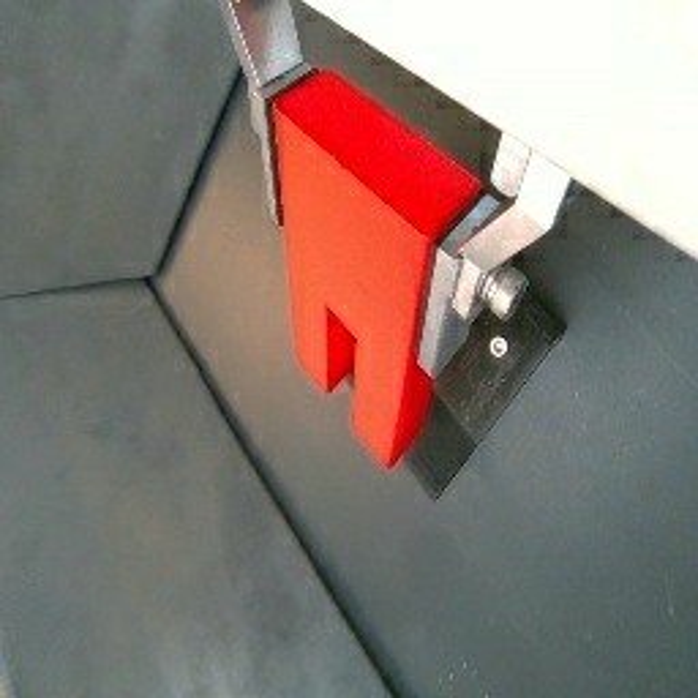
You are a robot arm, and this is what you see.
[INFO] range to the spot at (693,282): 9in
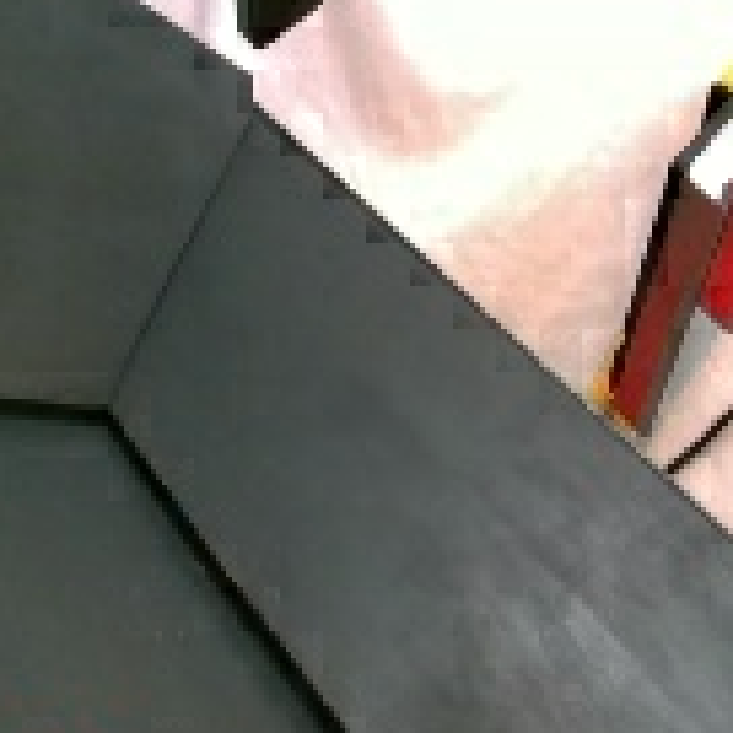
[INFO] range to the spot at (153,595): 16in
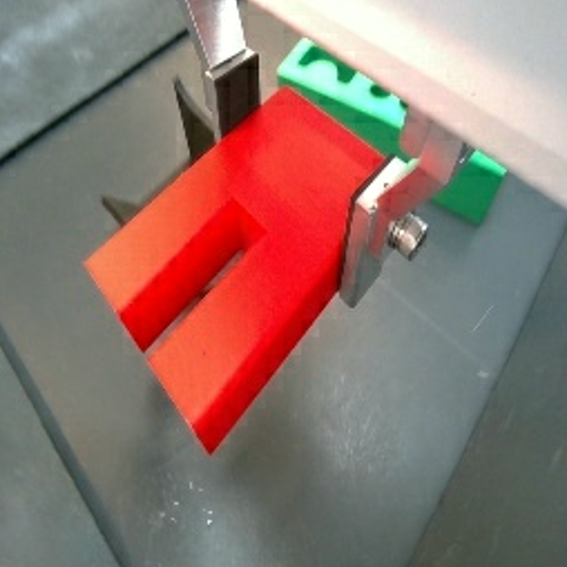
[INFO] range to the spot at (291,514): 9in
